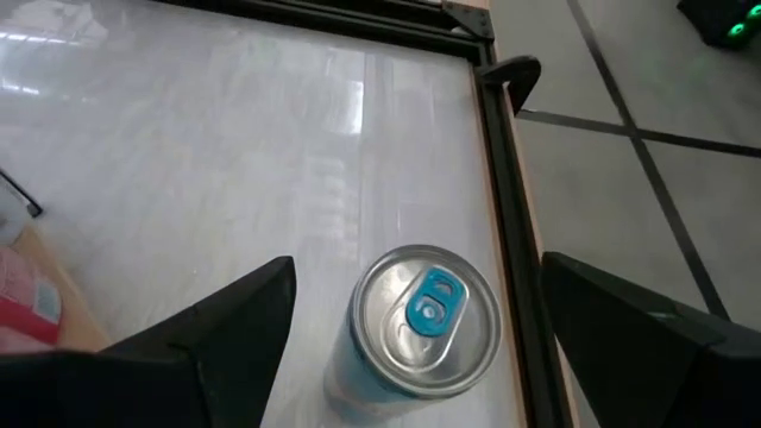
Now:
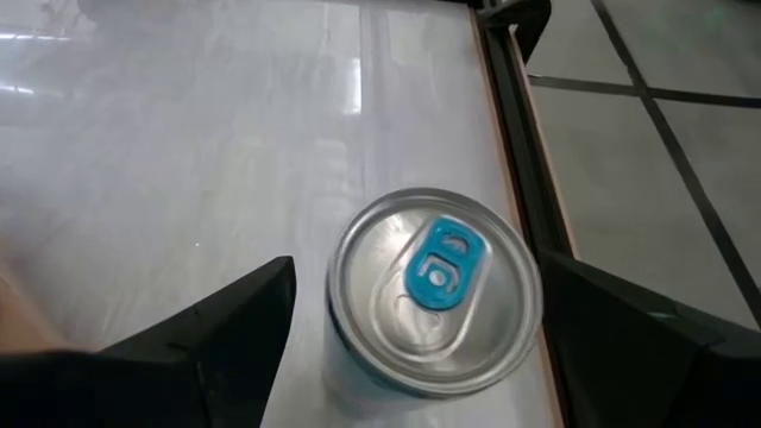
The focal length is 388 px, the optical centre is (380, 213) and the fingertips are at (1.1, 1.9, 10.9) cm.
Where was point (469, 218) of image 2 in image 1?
[454, 268]
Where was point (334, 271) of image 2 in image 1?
[355, 304]
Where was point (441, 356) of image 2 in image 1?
[429, 368]
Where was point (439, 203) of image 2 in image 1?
[433, 256]
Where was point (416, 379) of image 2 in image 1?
[411, 385]
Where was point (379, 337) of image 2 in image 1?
[386, 354]
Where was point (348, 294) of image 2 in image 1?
[365, 321]
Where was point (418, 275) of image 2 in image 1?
[415, 310]
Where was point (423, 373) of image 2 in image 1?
[416, 381]
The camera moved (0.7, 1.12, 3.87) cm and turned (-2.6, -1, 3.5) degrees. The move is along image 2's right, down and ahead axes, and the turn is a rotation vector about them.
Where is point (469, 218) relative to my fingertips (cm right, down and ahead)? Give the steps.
Match in image 1: (454, 268)
Lens distortion: small
Corrected for the turn = (454, 268) rotated by (2.6, 1, -3.5) degrees = (463, 246)
Parallax in y = 246 - 218 = 28 px
Pixels from centre = 246 - 213 = 33 px
Depth = (focal length * move down - pixels from centre * move ahead) / parallax = (388 * 1.12 - 33 * 3.87) / 28 = (434.56 - 127.71) / 28 = 306.85 / 28 = 11.0 cm
Right of the camera = (x - centre x) * depth / focal length = (469 - 380) * 11.0 / 388 = 2.5 cm
Down from the camera = (y - centre y) * depth / focal length = (218 - 213) * 11.0 / 388 = 0.1 cm
Offset = (right, down, depth) - fingertips = (2.5, 0.1, 11.0) - (1.1, 1.9, 10.9) = (1.4, -1.8, 0.1) cm
Between the fingers? maybe
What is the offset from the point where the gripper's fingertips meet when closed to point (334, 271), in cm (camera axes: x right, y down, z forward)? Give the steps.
Match in image 1: (355, 304)
Lens distortion: small
Corrected for the turn = (355, 304) rotated by (2.6, 1, -3.5) degrees = (367, 287)
Parallax in x = 367 - 334 = 33 px
Pixels from centre = 367 - 380 = -13 px
Depth = (focal length * move right - pixels from centre * move ahead) / parallax = (388 * 0.7 - (-13) * 3.87) / 33 = (271.6 - (-50.31)) / 33 = 321.91 / 33 = 9.8 cm
Right of the camera = (x - centre x) * depth / focal length = (334 - 380) * 9.8 / 388 = -1.2 cm
Down from the camera = (y - centre y) * depth / focal length = (271 - 213) * 9.8 / 388 = 1.5 cm
Offset = (right, down, depth) - fingertips = (-1.2, 1.5, 9.8) - (1.1, 1.9, 10.9) = (-2.3, -0.4, -1.1) cm
Between the fingers? maybe
